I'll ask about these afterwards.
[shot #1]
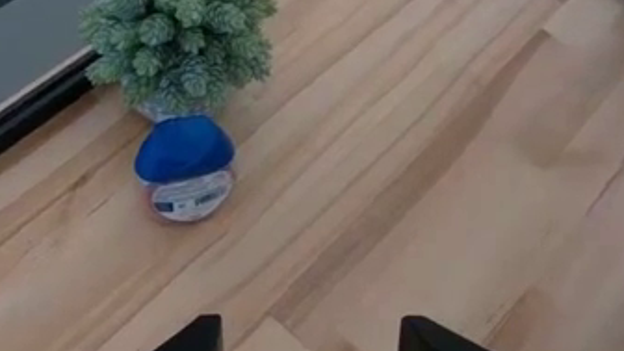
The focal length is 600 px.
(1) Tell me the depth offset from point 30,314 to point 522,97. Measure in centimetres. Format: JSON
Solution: {"answer_cm": 18.4}
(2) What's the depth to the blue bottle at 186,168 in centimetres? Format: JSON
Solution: {"answer_cm": 40.5}
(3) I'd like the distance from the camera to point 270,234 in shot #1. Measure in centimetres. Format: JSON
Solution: {"answer_cm": 47.7}
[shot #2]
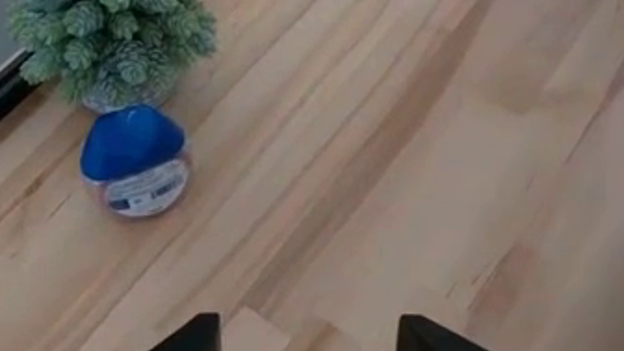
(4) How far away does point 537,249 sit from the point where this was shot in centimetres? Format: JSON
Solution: {"answer_cm": 46.7}
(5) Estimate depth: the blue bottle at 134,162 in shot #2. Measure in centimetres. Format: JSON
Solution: {"answer_cm": 37.9}
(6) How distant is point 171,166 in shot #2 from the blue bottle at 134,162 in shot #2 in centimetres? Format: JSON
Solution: {"answer_cm": 3.3}
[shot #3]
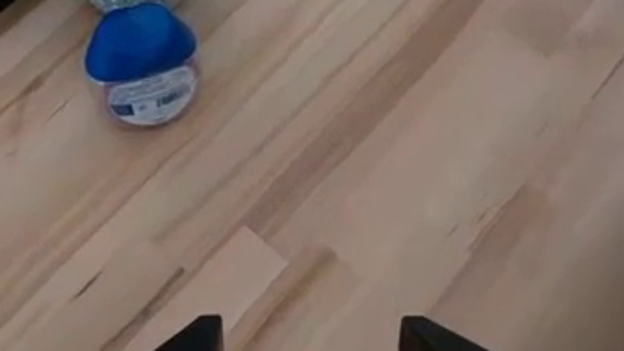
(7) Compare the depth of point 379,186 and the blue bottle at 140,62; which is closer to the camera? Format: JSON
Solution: {"answer": "blue bottle at 140,62"}
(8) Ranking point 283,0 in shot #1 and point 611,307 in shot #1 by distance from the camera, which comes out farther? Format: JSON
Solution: {"answer": "point 283,0 in shot #1"}
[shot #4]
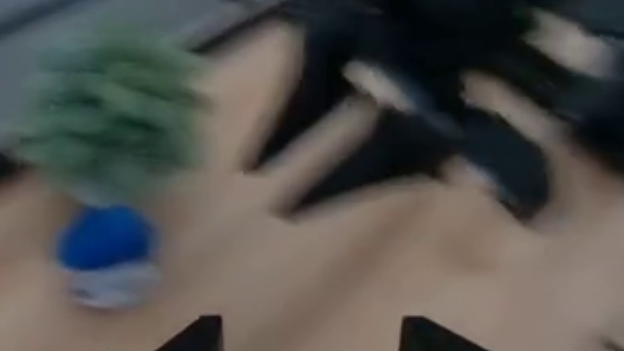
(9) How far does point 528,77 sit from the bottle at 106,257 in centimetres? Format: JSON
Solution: {"answer_cm": 55.5}
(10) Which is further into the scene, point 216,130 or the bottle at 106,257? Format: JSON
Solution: {"answer": "point 216,130"}
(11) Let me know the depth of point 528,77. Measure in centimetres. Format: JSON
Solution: {"answer_cm": 74.6}
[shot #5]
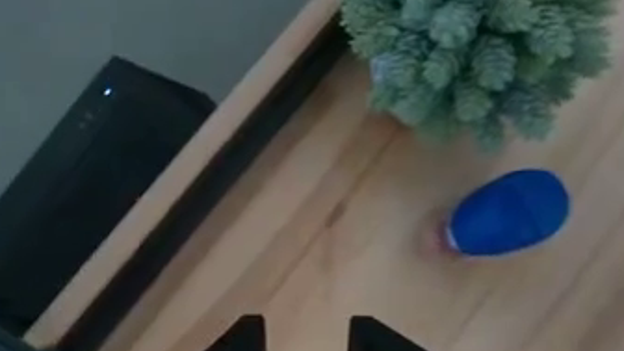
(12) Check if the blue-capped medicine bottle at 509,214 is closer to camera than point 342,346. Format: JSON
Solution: {"answer": true}
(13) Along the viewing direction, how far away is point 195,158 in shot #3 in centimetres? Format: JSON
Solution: {"answer_cm": 43.3}
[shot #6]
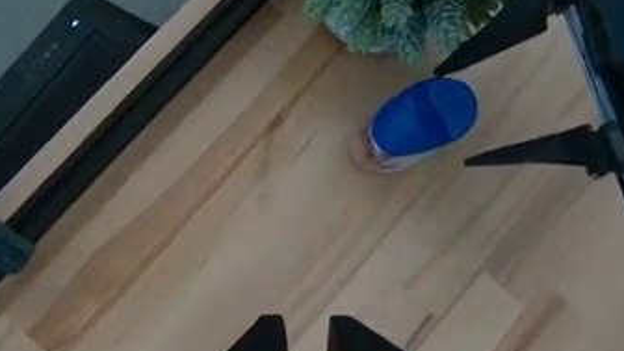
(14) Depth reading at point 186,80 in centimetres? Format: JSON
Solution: {"answer_cm": 43.0}
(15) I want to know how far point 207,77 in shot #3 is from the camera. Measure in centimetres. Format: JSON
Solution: {"answer_cm": 46.1}
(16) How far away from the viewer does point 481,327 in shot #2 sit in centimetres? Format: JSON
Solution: {"answer_cm": 43.1}
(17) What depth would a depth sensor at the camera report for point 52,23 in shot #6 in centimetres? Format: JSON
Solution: {"answer_cm": 81.0}
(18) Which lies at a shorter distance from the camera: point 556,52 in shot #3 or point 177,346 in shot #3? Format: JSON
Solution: {"answer": "point 177,346 in shot #3"}
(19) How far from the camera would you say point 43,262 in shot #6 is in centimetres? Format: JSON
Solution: {"answer_cm": 39.3}
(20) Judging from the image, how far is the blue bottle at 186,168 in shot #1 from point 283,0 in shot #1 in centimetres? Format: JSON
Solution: {"answer_cm": 27.5}
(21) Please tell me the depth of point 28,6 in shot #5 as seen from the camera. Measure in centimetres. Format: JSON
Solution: {"answer_cm": 129.3}
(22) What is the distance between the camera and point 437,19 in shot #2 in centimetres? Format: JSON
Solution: {"answer_cm": 57.2}
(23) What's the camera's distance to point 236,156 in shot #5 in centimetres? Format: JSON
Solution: {"answer_cm": 39.5}
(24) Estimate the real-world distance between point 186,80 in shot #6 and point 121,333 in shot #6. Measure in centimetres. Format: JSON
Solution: {"answer_cm": 18.2}
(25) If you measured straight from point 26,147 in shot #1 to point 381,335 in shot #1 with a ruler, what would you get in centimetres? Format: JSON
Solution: {"answer_cm": 32.4}
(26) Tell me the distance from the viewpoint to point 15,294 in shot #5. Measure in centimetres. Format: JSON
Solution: {"answer_cm": 68.7}
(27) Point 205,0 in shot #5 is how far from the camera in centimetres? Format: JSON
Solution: {"answer_cm": 134.5}
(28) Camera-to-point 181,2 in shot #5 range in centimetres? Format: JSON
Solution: {"answer_cm": 133.7}
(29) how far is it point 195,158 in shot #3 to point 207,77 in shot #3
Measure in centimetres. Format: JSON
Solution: {"answer_cm": 6.8}
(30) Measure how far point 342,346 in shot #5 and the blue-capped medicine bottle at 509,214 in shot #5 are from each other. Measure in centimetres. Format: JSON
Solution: {"answer_cm": 13.7}
